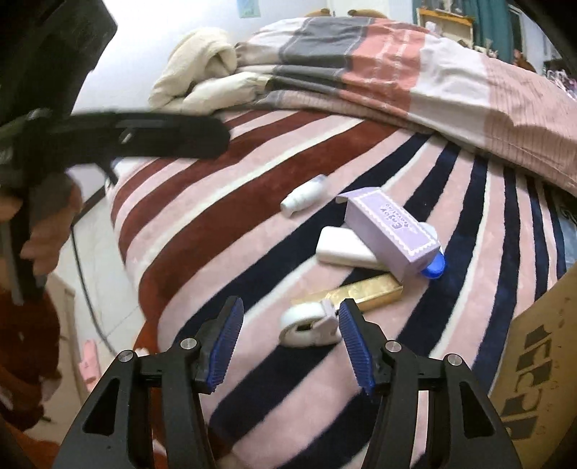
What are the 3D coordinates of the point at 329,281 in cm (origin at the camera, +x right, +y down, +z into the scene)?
(3.6, 3.1, 18.6)

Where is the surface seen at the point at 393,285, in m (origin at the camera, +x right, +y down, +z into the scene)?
(0.082, 0.030, 0.157)

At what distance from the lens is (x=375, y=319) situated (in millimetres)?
157

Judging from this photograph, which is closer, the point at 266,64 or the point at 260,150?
the point at 260,150

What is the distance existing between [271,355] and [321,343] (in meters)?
0.038

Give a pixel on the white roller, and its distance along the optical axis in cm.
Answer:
(310, 325), 13.7 cm

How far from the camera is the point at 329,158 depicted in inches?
12.03

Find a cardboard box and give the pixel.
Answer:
[534, 361]

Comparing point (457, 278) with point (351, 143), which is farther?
point (351, 143)

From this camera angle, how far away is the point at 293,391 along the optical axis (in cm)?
13.1

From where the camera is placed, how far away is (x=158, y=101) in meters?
0.496

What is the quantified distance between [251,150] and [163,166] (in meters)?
0.186

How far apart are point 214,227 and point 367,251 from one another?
0.162 meters

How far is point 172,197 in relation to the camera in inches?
11.59

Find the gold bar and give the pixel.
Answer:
(361, 290)

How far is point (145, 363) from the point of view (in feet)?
0.211

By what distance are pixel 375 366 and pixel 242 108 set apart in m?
0.637

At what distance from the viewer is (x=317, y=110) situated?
448mm

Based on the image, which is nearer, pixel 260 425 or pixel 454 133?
pixel 260 425

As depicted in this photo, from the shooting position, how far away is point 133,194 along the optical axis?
1.105 ft
